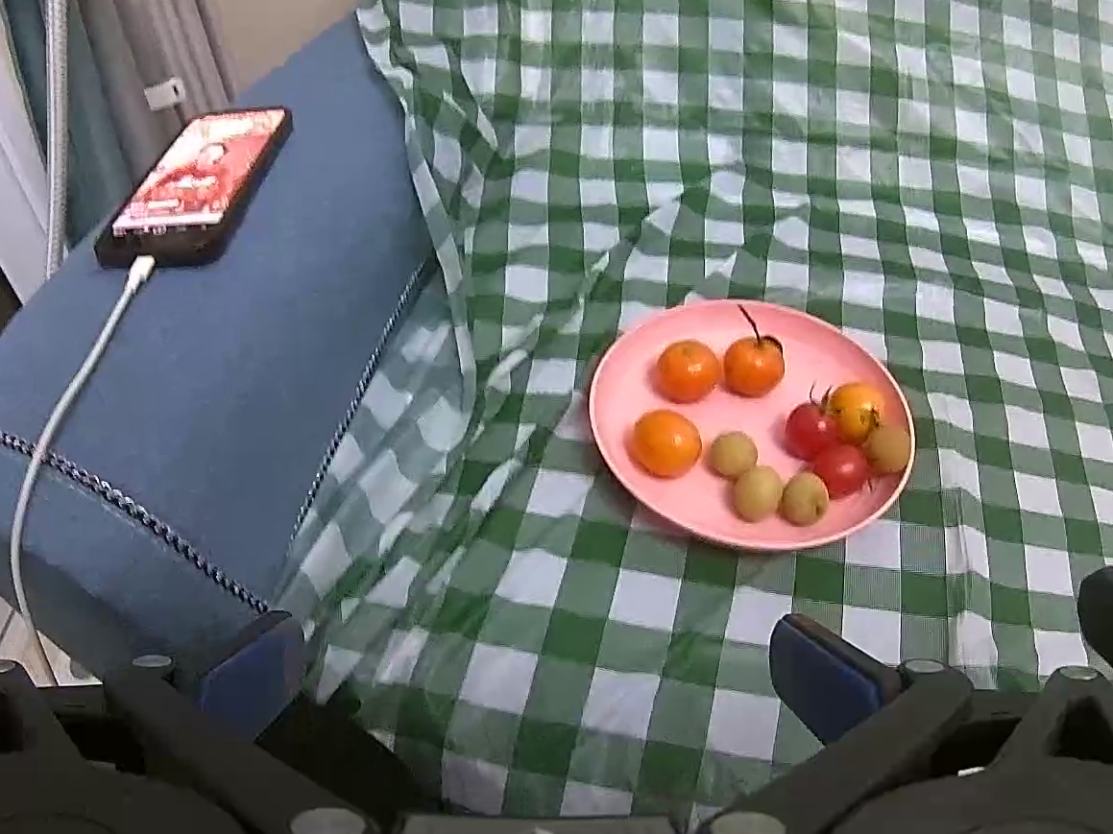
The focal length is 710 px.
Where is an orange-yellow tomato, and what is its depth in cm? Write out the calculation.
Pixel: (665, 440)
Edge pixels: (639, 418), (690, 468)
Apparent size = sqrt((690 - 639)**2 + (468 - 418)**2) = 71 px
True size ~ 4.0 cm
Depth = focal length * true size / apparent size = 710 * 4.0 / 71 = 40.0 cm
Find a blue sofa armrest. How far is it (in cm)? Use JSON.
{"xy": [195, 443], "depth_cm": 28.4}
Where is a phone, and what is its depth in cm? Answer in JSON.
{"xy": [184, 210], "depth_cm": 33.3}
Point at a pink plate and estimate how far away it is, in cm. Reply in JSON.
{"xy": [819, 357], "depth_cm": 44.6}
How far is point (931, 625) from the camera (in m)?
0.33
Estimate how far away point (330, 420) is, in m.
0.39
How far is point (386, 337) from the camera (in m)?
0.46
